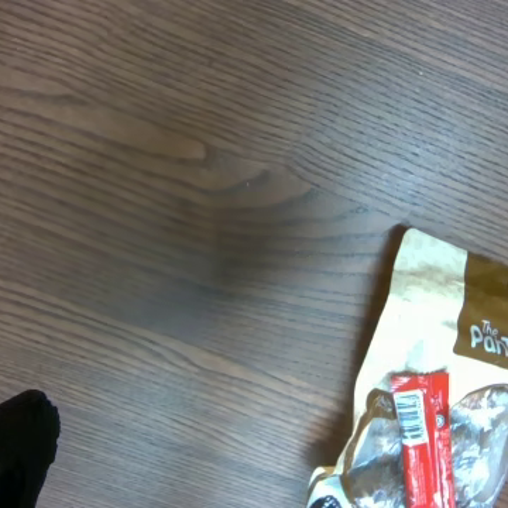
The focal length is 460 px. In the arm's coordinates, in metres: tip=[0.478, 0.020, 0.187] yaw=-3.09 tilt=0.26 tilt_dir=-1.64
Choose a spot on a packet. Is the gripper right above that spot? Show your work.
Packet: pixel (483, 323)
Where the gripper would land: (279, 248)
Offset right in the image ≈ 0.118 m
Offset up in the image ≈ -0.037 m
Image right, in the arm's axes = (cos(yaw), sin(yaw)) = (cos(-3.09), sin(-3.09)) = (-0.999, -0.052)
Image up, in the arm's axes = (-sin(yaw), cos(yaw)) = (0.052, -0.999)
Move = offset right * image right + offset up * image up = 0.118 * (-0.999, -0.052) + (-0.037) * (0.052, -0.999) = (-0.120, 0.031) m
Target = tip + move = (0.478, 0.020) + (-0.120, 0.031) = (0.358, 0.051) m
Distance to move = sqrt((-0.120)^2 + 0.031^2) = 0.124 m
Lined up (within 0.02 m)? 0.124 >= 0.02, so no
